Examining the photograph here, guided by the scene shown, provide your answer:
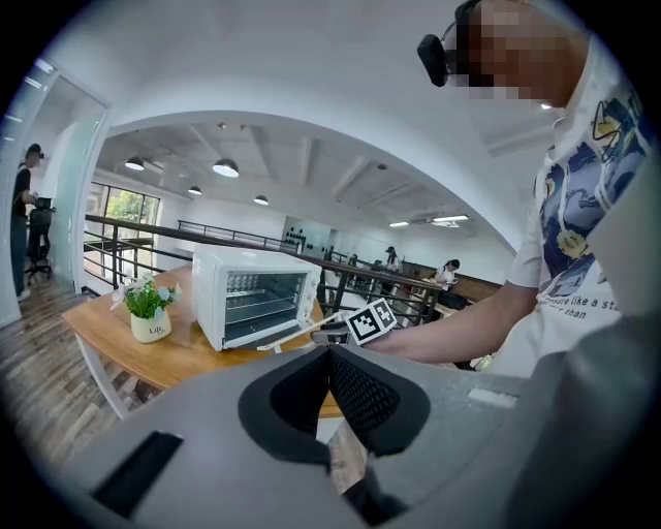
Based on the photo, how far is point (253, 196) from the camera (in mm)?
5462

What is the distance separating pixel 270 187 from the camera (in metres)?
5.54

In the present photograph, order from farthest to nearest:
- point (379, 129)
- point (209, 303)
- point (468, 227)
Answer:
point (468, 227)
point (379, 129)
point (209, 303)

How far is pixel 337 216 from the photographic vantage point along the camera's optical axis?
6.42 metres

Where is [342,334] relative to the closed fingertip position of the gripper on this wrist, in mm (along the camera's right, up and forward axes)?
(19, -97, 209)

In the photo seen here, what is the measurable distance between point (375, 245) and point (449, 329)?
6.84 meters

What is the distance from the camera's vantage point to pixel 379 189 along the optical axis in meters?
4.77

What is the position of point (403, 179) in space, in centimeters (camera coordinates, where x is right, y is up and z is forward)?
(205.1, 239.5, 379.3)

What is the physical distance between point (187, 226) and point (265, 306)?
7.75 meters

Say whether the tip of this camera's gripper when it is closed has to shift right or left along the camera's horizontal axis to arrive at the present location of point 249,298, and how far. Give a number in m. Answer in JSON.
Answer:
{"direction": "left", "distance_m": 0.366}

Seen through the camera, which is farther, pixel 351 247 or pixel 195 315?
pixel 351 247

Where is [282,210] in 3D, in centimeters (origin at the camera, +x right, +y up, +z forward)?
(-189.1, 219.1, 589.7)

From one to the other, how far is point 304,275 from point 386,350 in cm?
42.9

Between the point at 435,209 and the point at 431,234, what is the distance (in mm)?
1193

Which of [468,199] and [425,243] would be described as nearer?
[468,199]

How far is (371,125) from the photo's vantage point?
121.4 cm

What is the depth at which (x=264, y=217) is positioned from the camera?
6.06 meters

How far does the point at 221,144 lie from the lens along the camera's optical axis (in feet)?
11.03

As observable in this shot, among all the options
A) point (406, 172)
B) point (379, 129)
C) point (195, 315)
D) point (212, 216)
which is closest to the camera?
point (195, 315)

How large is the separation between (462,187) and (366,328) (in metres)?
2.42

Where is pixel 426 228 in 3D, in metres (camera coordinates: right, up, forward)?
(3.937, 1.479, 5.703)

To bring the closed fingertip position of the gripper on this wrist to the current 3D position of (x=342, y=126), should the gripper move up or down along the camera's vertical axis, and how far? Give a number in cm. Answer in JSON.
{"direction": "up", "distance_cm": 134.4}

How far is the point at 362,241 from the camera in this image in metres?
6.74

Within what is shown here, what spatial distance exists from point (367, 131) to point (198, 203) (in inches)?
282.23

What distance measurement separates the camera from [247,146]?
11.874 ft

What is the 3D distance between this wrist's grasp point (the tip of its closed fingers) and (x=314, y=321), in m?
0.70
